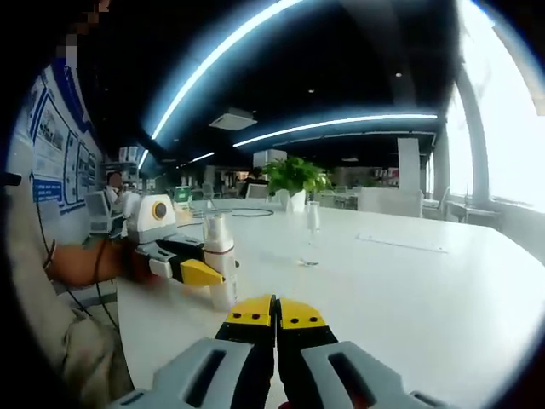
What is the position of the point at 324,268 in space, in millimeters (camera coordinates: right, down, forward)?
(82, 108, 316)

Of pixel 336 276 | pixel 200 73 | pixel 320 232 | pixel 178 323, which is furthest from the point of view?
pixel 200 73

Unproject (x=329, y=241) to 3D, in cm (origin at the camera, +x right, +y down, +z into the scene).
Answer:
(13.8, 8.7, 48.7)

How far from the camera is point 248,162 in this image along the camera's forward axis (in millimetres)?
5349

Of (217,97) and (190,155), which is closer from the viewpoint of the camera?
(217,97)

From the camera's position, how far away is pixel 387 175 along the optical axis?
4558 mm

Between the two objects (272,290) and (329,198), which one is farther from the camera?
(329,198)

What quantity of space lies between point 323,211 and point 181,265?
972mm

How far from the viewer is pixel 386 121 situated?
10.758 feet

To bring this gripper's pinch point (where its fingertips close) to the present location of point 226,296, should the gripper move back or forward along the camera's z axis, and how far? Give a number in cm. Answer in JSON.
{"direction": "forward", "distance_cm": 5.8}

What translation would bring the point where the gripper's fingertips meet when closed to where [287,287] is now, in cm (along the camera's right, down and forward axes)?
(-0.1, 6.0, 12.5)

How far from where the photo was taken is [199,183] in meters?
5.101

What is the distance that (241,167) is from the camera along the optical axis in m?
5.274

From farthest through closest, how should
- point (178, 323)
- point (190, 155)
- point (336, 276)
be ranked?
point (190, 155) → point (336, 276) → point (178, 323)

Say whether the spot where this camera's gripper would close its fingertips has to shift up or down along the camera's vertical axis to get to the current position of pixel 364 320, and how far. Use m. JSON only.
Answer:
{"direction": "down", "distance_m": 0.073}

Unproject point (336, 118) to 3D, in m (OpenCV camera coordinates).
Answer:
(1.239, -2.031, 3.465)

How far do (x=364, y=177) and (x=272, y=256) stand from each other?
521.4 cm

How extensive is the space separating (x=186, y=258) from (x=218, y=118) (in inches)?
167.56

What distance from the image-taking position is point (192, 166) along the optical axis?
199.37 inches

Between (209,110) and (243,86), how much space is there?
114.3 cm

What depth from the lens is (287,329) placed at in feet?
0.226

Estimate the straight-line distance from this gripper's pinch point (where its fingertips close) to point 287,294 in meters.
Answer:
0.123

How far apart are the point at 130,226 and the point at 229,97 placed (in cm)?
351.1

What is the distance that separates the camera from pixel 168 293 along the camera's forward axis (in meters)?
0.205

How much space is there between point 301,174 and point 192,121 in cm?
400.4

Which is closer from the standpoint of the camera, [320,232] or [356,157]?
[320,232]

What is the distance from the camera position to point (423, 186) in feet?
13.014
